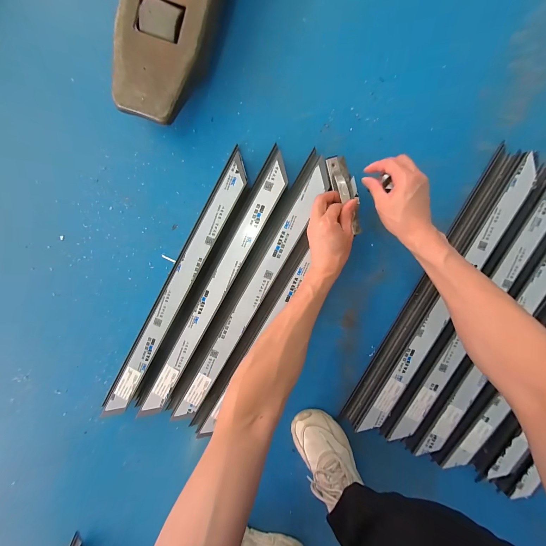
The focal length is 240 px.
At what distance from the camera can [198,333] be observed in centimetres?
48.2

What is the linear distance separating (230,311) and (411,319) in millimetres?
365

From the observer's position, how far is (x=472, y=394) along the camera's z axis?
18.66 inches

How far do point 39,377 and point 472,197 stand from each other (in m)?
1.020

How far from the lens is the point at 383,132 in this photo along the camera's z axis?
0.475m

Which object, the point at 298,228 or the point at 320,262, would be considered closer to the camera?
the point at 320,262

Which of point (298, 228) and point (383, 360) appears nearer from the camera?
point (298, 228)

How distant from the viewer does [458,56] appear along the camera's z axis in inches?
17.83

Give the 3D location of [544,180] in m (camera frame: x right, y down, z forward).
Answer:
(0.499, -0.170, 0.444)

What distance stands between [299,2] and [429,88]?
292 mm

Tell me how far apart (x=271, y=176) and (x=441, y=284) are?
0.322 m

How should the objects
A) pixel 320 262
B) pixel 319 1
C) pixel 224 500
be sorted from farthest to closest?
pixel 319 1
pixel 320 262
pixel 224 500

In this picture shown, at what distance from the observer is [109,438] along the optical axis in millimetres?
593

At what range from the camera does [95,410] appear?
1.843 feet

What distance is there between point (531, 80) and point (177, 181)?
704 mm

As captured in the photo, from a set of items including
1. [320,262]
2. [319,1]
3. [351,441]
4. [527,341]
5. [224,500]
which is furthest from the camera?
[351,441]

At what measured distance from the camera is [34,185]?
90.9 cm

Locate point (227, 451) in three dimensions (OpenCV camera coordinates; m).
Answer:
(-0.047, 0.185, 0.251)

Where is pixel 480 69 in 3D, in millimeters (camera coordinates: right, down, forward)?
(390, -384, 455)

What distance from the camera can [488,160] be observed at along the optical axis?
1.529 ft

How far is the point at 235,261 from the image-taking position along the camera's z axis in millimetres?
462

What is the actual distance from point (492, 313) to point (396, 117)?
40.0 centimetres
